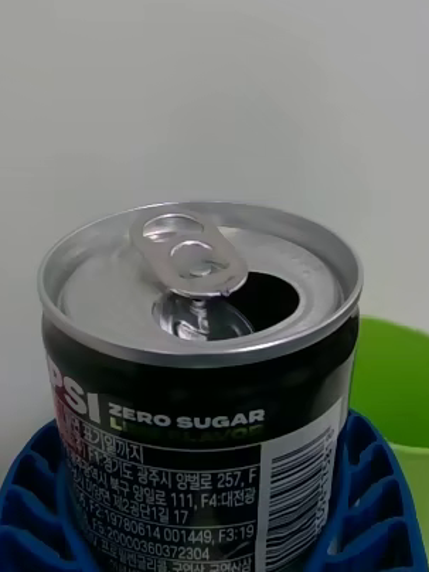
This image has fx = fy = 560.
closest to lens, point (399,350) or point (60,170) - point (60,170)
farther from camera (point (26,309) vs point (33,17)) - point (26,309)
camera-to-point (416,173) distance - 51.2 cm
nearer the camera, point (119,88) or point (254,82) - point (119,88)
